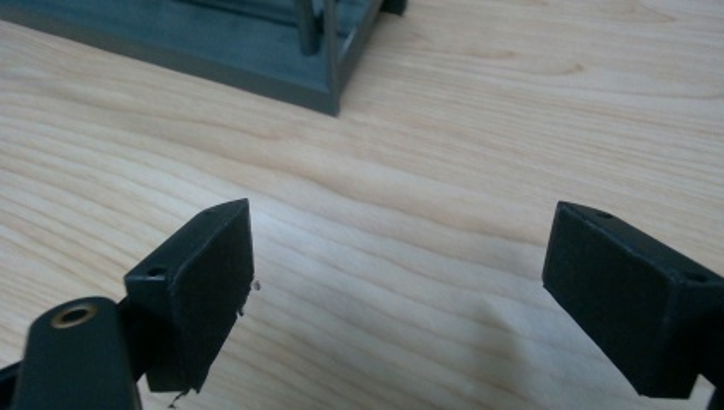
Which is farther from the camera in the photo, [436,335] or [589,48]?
[589,48]

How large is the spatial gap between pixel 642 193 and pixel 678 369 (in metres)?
0.098

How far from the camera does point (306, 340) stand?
11.2 centimetres

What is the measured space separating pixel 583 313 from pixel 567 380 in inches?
1.41

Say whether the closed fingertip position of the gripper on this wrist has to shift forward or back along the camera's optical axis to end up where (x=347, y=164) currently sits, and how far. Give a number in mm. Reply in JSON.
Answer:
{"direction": "forward", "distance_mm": 39}

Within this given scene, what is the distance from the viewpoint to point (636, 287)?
68 millimetres

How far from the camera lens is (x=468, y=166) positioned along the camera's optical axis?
14.9cm

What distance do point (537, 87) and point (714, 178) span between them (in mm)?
78

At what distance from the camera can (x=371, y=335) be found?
112mm

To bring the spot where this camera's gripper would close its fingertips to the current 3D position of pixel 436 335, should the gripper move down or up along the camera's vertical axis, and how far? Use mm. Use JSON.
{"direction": "down", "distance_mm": 31}

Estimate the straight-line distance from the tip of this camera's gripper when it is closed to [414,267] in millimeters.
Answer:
20

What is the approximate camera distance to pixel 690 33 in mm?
201

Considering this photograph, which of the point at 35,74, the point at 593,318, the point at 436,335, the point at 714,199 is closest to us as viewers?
the point at 593,318

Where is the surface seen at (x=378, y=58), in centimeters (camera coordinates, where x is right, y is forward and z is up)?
(0.9, 19.2, 7.6)

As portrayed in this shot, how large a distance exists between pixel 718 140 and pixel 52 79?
312 millimetres

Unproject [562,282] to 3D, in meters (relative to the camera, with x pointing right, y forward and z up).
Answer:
(0.048, 0.087, -0.018)

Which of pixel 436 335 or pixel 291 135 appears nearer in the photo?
pixel 436 335

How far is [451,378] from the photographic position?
0.105 meters

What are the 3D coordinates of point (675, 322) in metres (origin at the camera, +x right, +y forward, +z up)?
(0.053, 0.062, -0.019)

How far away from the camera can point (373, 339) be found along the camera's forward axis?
112 millimetres

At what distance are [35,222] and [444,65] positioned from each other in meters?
0.188

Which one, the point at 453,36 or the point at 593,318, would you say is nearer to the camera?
the point at 593,318

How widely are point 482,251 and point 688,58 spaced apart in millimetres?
166

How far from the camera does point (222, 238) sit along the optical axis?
7.8 cm

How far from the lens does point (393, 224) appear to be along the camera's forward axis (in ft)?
0.441

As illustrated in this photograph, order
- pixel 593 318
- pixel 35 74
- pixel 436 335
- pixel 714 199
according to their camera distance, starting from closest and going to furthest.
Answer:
pixel 593 318 < pixel 436 335 < pixel 714 199 < pixel 35 74

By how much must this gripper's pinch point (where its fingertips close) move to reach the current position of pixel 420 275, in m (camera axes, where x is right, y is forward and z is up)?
(0.011, 0.011, -0.015)
